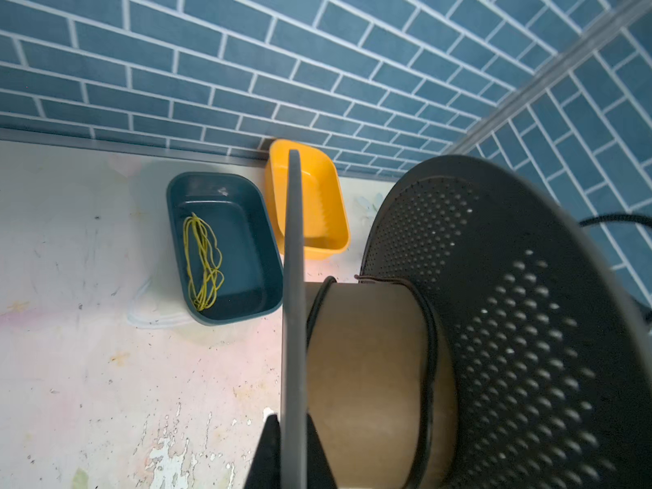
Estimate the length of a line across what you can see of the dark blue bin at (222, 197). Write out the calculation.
Physical size ~ 24.4 cm
Edge pixels: (211, 172), (240, 320)
Apparent size = sqrt((240 - 211)**2 + (320 - 172)**2) = 151 px
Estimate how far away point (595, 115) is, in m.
0.574
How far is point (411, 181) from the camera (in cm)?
13.5
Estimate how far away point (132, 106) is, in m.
0.462
